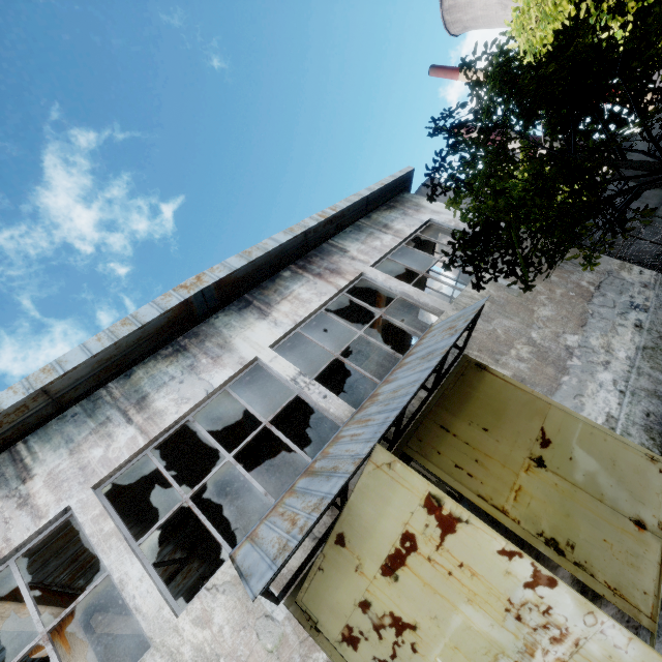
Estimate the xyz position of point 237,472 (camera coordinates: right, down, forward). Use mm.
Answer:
(-3977, 5999, 14062)

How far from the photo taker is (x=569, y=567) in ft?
15.9

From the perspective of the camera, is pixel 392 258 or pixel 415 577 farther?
pixel 392 258

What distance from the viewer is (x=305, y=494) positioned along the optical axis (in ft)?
15.5

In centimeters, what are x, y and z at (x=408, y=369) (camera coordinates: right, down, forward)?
(147, 74, 630)

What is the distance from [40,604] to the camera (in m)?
6.34

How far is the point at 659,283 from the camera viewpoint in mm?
9234

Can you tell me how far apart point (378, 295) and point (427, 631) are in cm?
1051

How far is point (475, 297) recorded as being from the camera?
29.3 ft

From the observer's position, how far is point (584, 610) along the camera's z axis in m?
2.81

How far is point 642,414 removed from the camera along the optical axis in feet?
21.4

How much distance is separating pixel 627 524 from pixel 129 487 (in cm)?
1120

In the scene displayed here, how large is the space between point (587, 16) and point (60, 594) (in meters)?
14.9

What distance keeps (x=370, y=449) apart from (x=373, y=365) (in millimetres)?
11744

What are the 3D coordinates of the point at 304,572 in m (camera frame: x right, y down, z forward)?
(-0.39, 3.53, 4.84)

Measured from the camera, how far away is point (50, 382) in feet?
20.7

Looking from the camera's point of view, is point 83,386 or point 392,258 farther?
point 392,258

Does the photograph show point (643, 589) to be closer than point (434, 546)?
No

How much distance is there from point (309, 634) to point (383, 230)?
10.4 metres

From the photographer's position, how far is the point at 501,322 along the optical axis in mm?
8273

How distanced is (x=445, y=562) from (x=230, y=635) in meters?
3.16

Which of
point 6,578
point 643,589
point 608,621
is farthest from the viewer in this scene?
point 6,578

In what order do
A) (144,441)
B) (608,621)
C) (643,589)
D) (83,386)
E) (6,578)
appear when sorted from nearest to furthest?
1. (608,621)
2. (643,589)
3. (144,441)
4. (83,386)
5. (6,578)
